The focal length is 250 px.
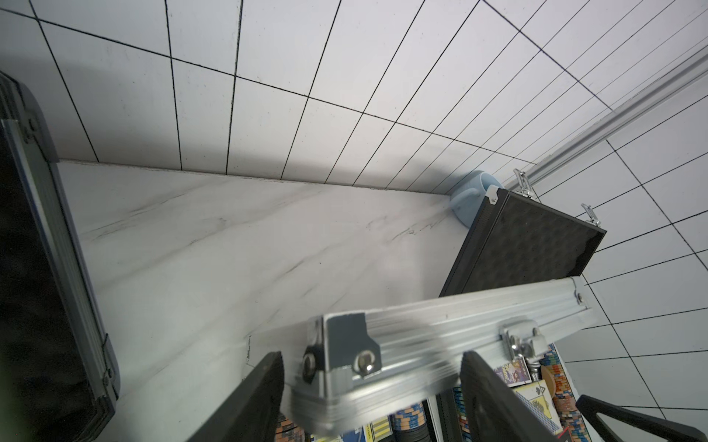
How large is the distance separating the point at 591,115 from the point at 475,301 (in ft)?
1.951

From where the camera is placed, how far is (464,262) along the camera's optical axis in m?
0.335

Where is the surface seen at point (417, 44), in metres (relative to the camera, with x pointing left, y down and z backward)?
(-0.067, -0.195, -0.291)

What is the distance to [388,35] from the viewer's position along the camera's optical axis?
27.3cm

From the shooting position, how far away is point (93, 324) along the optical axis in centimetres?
15.6

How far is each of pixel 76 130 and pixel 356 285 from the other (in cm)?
36.4

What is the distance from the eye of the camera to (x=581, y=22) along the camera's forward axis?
317 millimetres

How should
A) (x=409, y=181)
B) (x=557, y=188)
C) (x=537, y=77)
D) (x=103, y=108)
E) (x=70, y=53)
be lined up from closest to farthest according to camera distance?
1. (x=70, y=53)
2. (x=103, y=108)
3. (x=537, y=77)
4. (x=409, y=181)
5. (x=557, y=188)

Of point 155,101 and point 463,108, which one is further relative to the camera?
point 463,108

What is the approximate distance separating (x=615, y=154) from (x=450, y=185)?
12.95 inches

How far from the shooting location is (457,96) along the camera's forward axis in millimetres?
372

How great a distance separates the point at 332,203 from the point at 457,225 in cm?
31.8

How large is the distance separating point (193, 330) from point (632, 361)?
766 millimetres

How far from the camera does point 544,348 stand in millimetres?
128

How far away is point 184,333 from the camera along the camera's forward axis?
242mm

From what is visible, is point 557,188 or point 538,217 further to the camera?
point 557,188

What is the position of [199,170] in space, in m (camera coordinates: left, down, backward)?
(0.230, -0.068, -0.353)

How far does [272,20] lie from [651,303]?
75.3 cm

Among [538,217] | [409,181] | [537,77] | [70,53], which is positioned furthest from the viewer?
[409,181]

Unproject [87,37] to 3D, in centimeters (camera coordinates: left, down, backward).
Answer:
(23.1, -14.5, -20.9)

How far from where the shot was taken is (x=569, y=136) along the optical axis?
0.536m

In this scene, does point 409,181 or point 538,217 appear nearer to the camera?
point 538,217

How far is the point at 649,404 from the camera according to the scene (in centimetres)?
47.1
